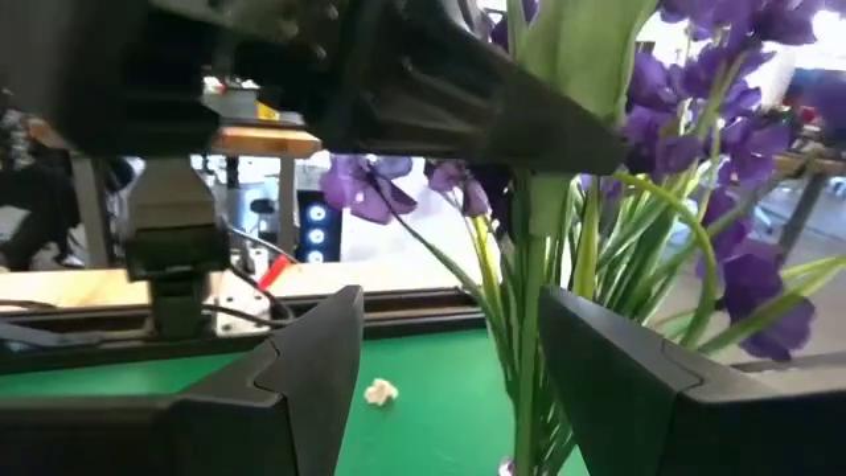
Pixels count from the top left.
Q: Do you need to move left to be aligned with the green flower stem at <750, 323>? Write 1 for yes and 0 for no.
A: 0
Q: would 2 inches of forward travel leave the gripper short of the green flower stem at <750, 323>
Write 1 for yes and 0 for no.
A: 0
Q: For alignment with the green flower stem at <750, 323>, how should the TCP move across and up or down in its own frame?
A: right 3.9 inches; down 0.9 inches
